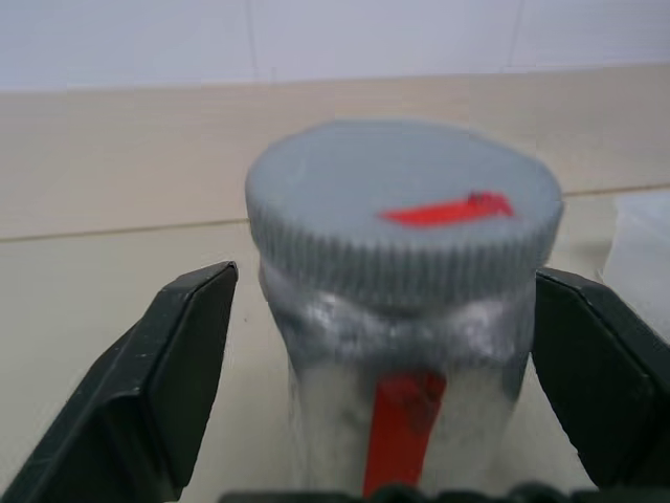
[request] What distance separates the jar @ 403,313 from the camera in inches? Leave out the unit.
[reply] 2.4
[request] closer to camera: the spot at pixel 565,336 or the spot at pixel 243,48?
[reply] spot at pixel 565,336
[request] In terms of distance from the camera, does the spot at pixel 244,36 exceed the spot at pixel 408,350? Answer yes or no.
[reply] yes
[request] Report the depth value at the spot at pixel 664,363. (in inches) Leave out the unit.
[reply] 2.4
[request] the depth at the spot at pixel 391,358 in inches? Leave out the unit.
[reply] 2.4
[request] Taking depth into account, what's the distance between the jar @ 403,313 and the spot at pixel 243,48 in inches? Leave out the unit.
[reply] 21.9
